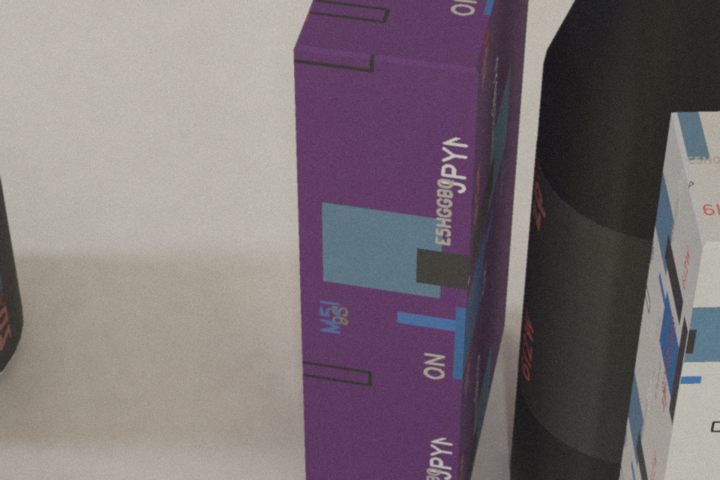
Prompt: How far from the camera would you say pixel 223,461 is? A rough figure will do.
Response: 0.53 m

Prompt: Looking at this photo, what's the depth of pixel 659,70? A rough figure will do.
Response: 0.40 m

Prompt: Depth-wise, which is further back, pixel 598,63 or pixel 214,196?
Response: Pixel 214,196

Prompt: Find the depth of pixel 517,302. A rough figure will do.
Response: 0.57 m

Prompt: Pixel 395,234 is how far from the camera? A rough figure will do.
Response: 0.43 m

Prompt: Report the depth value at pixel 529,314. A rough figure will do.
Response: 0.47 m

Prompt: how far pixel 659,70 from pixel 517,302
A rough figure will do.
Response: 0.18 m

